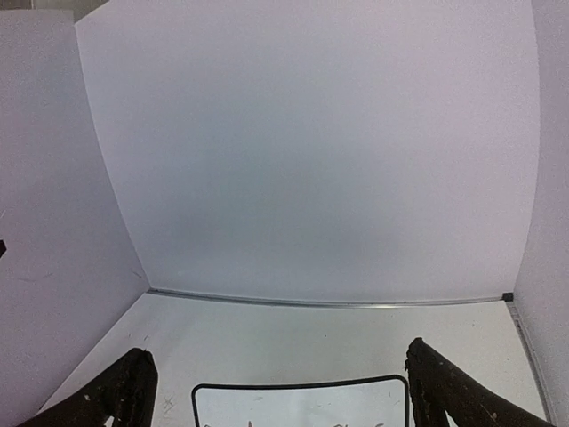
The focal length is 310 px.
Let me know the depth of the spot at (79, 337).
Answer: 721 mm
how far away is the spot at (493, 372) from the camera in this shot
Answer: 462 mm
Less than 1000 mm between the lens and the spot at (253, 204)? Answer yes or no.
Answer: yes
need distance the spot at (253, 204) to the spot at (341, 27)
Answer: 460 mm
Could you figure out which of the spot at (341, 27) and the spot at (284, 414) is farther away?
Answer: the spot at (341, 27)
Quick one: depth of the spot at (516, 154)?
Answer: 512 mm
